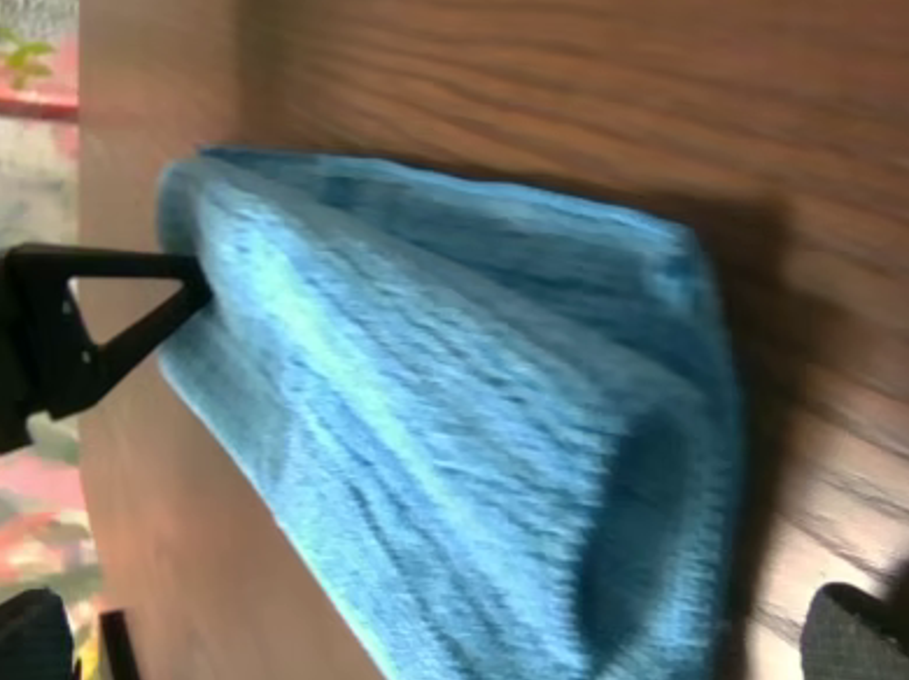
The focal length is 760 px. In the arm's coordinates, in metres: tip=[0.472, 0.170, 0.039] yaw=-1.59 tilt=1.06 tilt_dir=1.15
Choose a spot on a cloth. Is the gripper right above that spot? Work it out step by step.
Cloth: at (451, 371)
Spot straight below the gripper: (641, 590)
Error right in the image ≈ -0.032 m
Error up in the image ≈ 0.031 m
Image right, in the arm's axes = (cos(yaw), sin(yaw)) = (cos(-1.59), sin(-1.59)) = (-0.019, -1.000)
Image up, in the arm's axes = (-sin(yaw), cos(yaw)) = (1.000, -0.019)
Move = error right × image right + error up × image up = -0.032 × (-0.019, -1.000) + 0.031 × (1.000, -0.019) = (0.032, 0.031) m
Goal = tip + move = (0.472, 0.170) + (0.032, 0.031) = (0.504, 0.201) m
Length of the move = √(0.032² + 0.031²) = 0.045 m
Lined up (within 0.02 m)? 0.045 ≥ 0.02, so no
